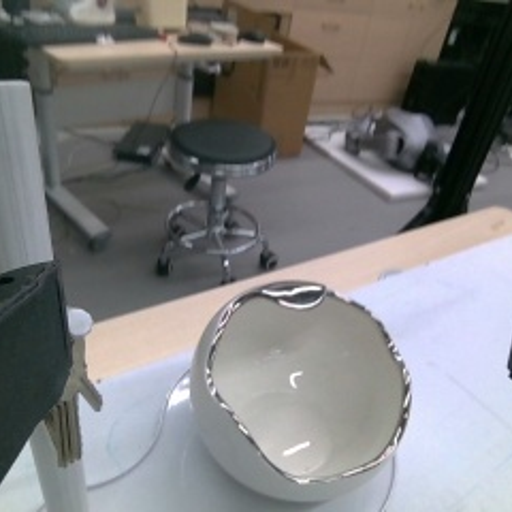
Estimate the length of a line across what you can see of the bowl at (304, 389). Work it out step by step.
True span ≈ 13.3 cm
Edges: (190, 391), (410, 391)
Span in the image = 410 − 190 = 220 px
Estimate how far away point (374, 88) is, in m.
3.196
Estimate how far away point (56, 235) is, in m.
1.654
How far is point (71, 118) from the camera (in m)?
1.817
